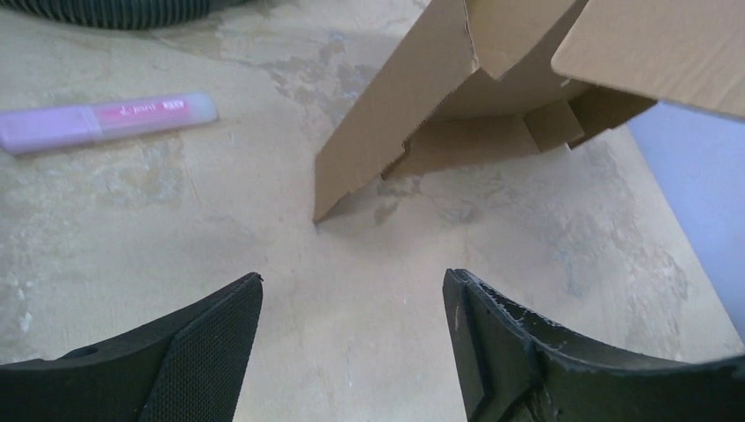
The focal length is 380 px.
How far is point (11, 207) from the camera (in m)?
0.203
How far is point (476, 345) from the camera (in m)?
0.113
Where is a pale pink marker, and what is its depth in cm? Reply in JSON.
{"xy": [39, 129], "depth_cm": 21.0}
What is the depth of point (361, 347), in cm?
27.3
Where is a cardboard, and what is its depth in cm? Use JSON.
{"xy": [466, 101], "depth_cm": 37.2}
